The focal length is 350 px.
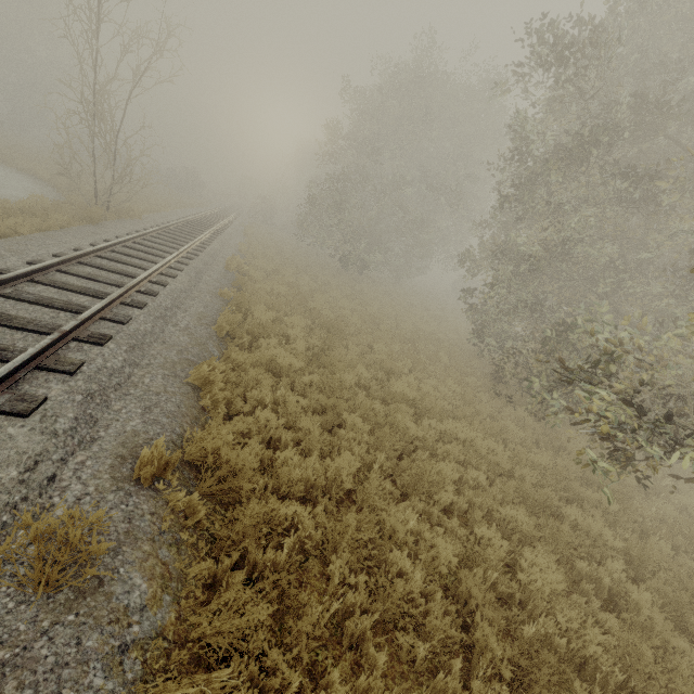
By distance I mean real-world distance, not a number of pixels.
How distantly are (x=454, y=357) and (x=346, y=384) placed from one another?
288 inches

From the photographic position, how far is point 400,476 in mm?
5836

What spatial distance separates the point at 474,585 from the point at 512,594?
3.48 feet

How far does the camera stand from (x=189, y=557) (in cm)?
353

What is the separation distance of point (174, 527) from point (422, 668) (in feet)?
9.47

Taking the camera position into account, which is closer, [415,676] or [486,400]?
[415,676]

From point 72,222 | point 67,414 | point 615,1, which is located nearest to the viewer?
point 67,414

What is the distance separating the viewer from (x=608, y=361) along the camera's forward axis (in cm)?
599

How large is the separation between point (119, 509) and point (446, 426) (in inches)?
244

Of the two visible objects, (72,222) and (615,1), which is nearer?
(615,1)

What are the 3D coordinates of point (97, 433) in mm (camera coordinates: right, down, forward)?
(-2966, 1023, 4117)

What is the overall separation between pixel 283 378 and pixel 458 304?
2942 cm

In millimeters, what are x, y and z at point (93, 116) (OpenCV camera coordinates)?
(-10136, -9224, 13891)

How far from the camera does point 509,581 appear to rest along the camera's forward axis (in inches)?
180

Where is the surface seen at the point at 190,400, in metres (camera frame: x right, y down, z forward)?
(-2.45, 0.84, 5.43)

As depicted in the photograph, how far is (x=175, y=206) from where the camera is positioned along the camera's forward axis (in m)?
27.5

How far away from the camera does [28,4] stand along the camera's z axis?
3241cm

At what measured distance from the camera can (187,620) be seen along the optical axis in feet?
10.1

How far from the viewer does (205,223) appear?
22.2 meters

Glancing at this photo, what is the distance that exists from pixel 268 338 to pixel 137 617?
7141 millimetres

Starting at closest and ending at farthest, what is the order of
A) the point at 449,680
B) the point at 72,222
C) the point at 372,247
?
1. the point at 449,680
2. the point at 72,222
3. the point at 372,247
